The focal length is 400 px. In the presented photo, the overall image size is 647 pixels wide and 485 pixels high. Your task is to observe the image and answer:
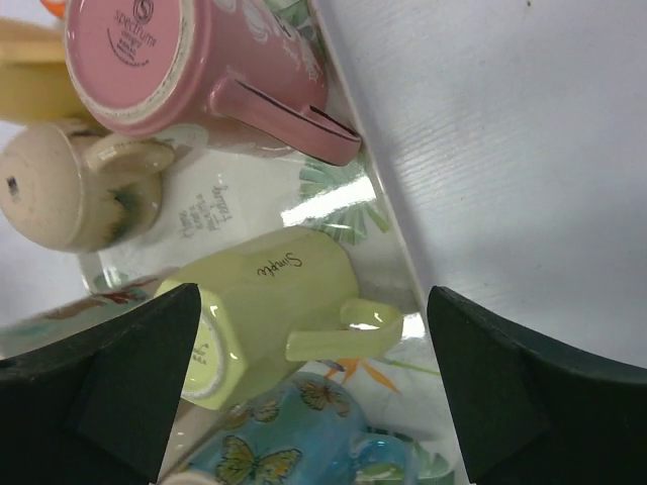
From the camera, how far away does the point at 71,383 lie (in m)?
0.071

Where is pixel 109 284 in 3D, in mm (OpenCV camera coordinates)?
(-204, 42, 381)

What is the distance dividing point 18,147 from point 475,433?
0.316 meters

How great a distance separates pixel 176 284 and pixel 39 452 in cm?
11.4

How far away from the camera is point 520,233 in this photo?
21.6 cm

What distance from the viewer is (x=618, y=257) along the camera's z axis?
19.8 centimetres

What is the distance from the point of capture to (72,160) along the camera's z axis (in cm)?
26.3

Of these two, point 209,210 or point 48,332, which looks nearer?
point 48,332

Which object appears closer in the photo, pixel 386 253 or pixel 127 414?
pixel 127 414

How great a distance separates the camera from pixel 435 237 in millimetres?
238

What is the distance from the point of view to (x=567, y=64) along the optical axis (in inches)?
7.73

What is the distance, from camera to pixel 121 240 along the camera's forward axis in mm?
315

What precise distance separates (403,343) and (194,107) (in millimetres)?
181

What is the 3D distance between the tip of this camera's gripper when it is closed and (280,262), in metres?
0.062

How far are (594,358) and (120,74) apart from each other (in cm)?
19.3

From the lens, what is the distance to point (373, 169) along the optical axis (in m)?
0.244

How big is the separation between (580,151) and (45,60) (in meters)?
0.337

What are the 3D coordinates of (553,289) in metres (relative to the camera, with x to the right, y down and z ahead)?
(0.125, 0.026, 0.213)

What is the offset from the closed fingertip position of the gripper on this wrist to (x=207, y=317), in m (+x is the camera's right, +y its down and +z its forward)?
(-0.046, 0.014, 0.022)

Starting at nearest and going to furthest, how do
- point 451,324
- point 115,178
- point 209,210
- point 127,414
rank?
point 127,414, point 451,324, point 115,178, point 209,210

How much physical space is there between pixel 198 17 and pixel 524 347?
0.512 feet

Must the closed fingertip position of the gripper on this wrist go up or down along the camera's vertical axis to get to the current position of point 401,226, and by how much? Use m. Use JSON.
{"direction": "up", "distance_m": 0.028}

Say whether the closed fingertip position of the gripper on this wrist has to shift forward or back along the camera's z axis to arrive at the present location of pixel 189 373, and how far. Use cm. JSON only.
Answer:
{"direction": "forward", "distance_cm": 3.2}

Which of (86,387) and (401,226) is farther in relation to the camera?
(401,226)

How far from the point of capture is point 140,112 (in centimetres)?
16.5

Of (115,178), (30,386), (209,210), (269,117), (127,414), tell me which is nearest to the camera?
(30,386)

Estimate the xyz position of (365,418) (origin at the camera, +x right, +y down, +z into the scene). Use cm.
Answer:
(3.0, 12.1, 27.0)
